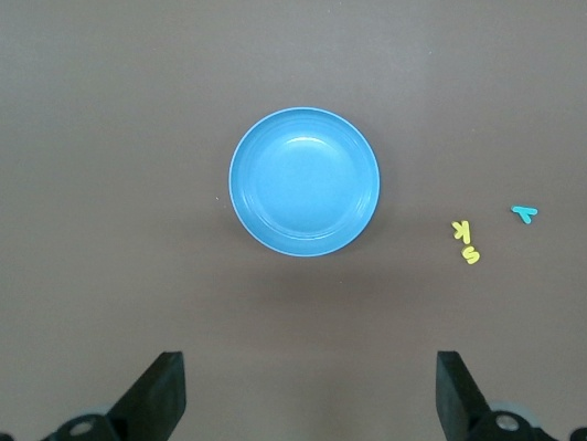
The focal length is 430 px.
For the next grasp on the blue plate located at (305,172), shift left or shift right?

Left.

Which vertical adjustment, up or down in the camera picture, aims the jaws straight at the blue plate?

Up.

